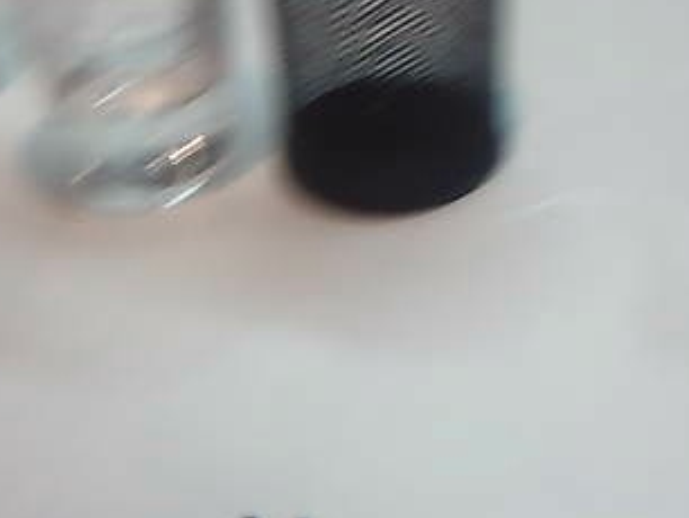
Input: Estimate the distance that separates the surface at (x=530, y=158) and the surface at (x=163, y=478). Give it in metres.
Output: 0.17
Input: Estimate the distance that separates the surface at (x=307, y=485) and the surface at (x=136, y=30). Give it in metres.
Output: 0.14
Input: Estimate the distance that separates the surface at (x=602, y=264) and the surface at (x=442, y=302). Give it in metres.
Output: 0.05
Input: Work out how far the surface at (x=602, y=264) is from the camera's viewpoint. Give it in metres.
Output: 0.31
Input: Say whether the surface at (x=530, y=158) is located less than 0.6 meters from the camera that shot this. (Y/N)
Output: Y
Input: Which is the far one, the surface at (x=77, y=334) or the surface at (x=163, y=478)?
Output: surface at (x=77, y=334)
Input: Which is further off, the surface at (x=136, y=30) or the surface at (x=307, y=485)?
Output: surface at (x=136, y=30)
